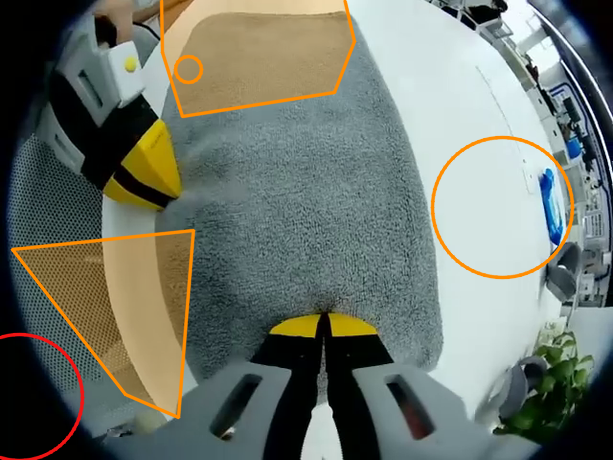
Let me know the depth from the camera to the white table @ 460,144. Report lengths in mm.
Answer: 164 millimeters
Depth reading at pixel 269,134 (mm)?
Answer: 117 millimeters
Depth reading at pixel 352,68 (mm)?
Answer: 141 millimeters
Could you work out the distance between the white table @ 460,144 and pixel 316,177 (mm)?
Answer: 172 millimeters
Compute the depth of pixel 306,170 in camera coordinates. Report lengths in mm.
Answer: 112 millimeters
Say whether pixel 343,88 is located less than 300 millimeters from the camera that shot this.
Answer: yes
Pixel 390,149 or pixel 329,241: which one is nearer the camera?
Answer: pixel 329,241
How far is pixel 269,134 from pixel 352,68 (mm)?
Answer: 107 millimeters
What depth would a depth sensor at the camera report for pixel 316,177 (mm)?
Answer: 111 millimeters
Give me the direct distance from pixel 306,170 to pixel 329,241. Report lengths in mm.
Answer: 42 millimeters
